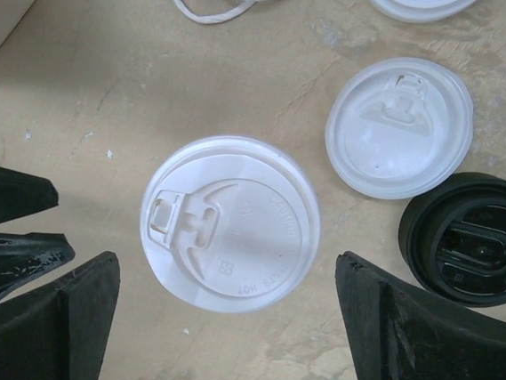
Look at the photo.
Question: To keep the black lid seen at (478,238) from colliding with the loose white lid seen at (397,126), which sideways direction in the image should it not be moved, right or left?
Answer: left

Question: For someone facing the camera, would it be right to tell them the loose white lid seen at (397,126) is on their right compared to the black lid seen at (478,238)?
Answer: yes

